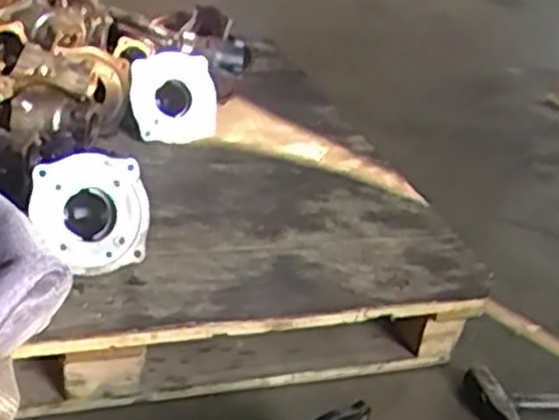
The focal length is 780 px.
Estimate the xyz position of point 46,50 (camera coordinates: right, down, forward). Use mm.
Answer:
(-414, -283, 1371)

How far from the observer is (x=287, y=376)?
3.647 ft

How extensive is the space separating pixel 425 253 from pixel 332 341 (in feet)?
0.70

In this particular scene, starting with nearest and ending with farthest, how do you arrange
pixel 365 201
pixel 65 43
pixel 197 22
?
pixel 365 201 → pixel 65 43 → pixel 197 22

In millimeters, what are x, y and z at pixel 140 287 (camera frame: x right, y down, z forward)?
(-187, 104, 1038)

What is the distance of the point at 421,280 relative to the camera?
1.14m

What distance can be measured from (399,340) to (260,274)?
252mm

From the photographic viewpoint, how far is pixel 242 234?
1234mm

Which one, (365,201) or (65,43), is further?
(65,43)

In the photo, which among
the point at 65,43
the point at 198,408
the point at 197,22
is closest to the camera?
the point at 198,408

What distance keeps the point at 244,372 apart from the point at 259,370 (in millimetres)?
30

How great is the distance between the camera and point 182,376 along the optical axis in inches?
41.99

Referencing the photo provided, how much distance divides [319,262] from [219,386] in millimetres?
238

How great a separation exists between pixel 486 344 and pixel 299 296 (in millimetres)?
324

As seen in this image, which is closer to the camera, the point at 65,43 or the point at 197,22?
the point at 65,43

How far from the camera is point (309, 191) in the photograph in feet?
4.43

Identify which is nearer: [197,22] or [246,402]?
[246,402]

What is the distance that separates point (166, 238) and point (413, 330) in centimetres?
39.4

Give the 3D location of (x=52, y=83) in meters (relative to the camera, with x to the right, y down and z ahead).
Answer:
(-0.391, -0.217, 1.329)

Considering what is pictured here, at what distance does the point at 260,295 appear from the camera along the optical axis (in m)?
1.05

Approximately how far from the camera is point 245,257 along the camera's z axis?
45.35 inches

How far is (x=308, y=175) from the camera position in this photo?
1383 mm

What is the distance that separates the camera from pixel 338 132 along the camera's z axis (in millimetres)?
1678
